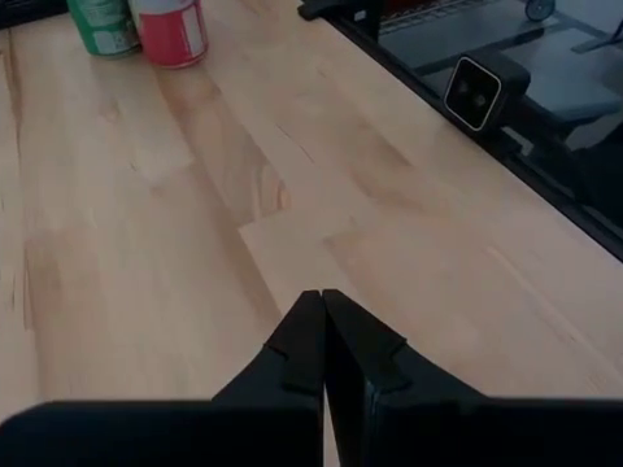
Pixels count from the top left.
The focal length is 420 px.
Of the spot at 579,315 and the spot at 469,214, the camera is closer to the spot at 579,315.
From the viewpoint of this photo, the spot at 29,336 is 9.3 inches away.
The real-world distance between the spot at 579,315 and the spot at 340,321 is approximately 8.5 inches.
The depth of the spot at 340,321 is 3.3 inches.
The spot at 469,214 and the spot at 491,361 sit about 4.0 inches from each other.
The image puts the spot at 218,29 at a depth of 18.4 inches.
